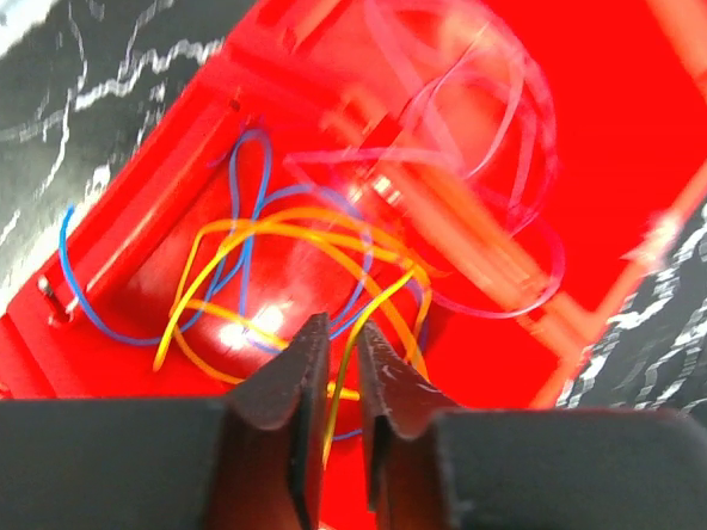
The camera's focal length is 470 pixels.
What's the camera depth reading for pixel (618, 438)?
The range from the camera to pixel (618, 438) is 3 cm.

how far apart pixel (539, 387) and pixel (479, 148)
The real-world distance between pixel (539, 387) and pixel (479, 148) is approximately 12 cm.

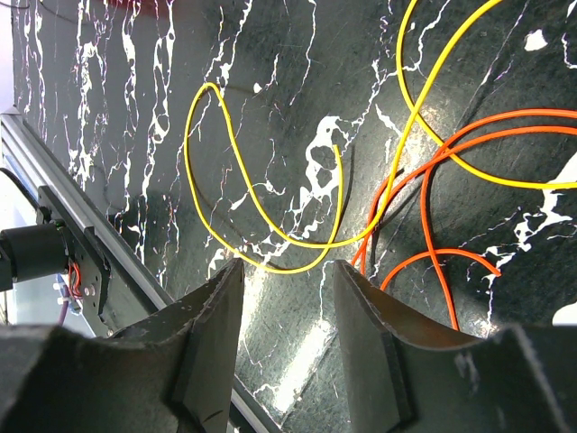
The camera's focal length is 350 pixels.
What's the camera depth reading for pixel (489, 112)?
The range from the camera to pixel (489, 112) is 13 cm.

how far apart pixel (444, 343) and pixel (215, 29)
The real-world distance between pixel (444, 343) and pixel (215, 29) is approximately 23 cm.

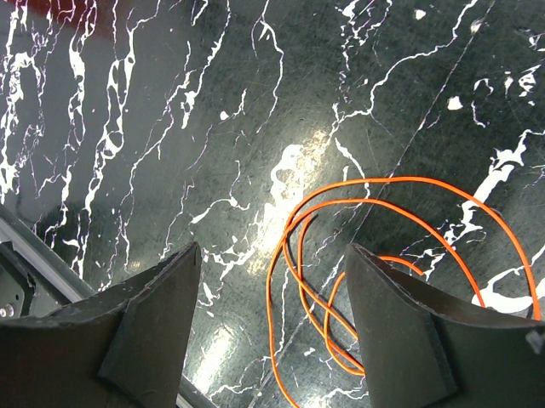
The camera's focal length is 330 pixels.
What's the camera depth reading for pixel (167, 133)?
The range from the camera to pixel (167, 133) is 24 cm.

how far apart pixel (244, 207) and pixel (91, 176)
The real-world distance between pixel (244, 207) and pixel (91, 176) is approximately 15 cm.

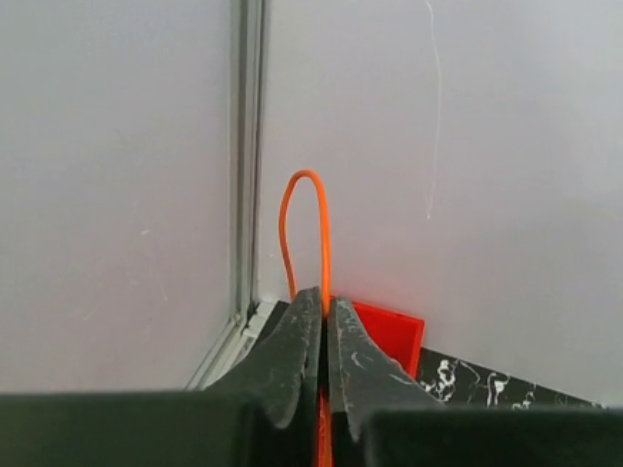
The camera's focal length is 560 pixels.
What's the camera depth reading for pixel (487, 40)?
The range from the camera to pixel (487, 40) is 53 cm.

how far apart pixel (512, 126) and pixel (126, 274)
The real-world distance between pixel (512, 126) and pixel (126, 274) is approximately 41 cm.

